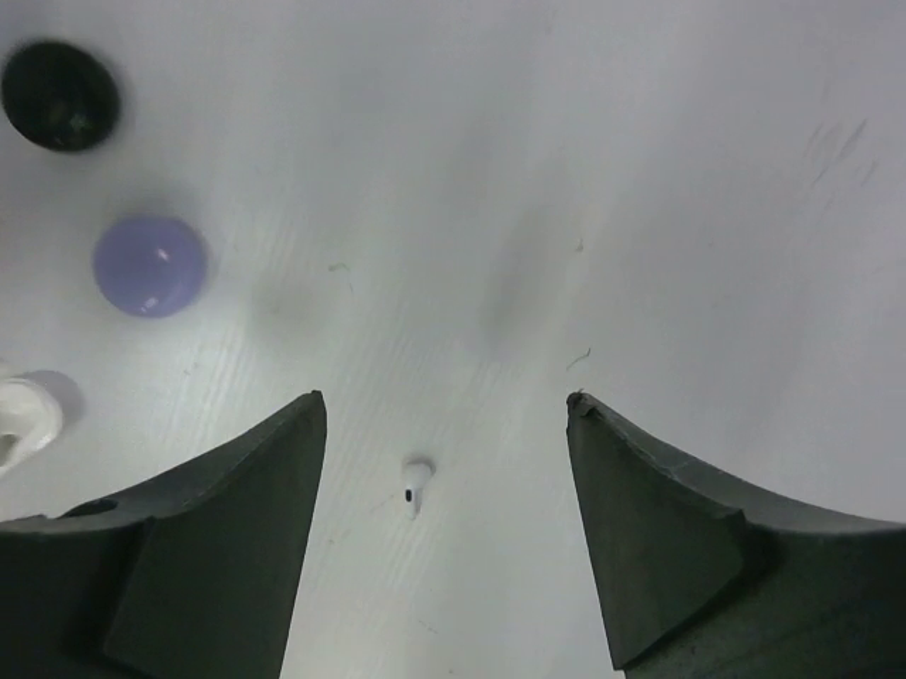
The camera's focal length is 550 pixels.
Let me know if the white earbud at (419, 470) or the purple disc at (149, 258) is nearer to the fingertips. The white earbud
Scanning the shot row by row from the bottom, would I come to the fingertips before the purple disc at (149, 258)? Yes
